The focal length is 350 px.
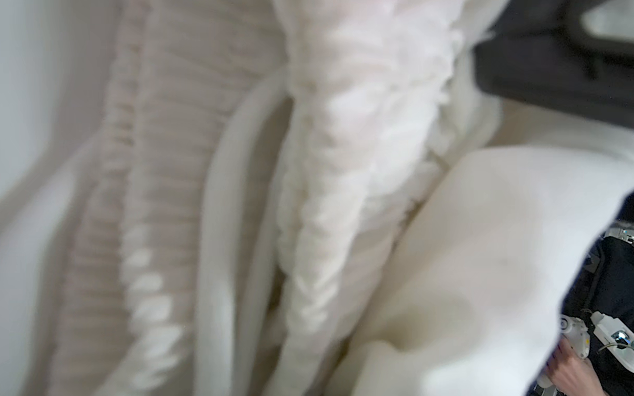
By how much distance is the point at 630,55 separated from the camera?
60 millimetres

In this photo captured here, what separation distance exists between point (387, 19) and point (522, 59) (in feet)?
0.11

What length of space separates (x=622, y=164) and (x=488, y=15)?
0.136 ft

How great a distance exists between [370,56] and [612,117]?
0.05 meters

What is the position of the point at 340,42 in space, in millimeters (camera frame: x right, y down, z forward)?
(3, -20, 48)

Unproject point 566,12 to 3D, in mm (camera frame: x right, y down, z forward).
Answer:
(46, -32, 60)

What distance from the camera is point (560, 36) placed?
0.06 metres

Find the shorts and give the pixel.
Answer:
[346, 159]

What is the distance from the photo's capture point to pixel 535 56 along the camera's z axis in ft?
0.20

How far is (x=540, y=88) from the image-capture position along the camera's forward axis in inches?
2.50

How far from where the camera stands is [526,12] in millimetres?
61

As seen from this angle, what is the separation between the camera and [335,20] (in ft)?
0.15

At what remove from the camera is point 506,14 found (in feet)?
0.20

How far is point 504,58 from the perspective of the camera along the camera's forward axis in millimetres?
63

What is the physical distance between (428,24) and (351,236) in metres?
0.04
